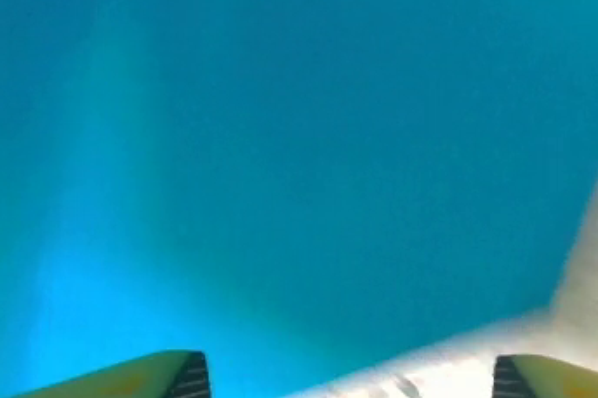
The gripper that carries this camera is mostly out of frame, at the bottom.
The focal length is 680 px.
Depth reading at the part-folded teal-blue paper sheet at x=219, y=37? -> roughly 111 millimetres
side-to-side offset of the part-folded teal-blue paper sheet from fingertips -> 22 millimetres to the left
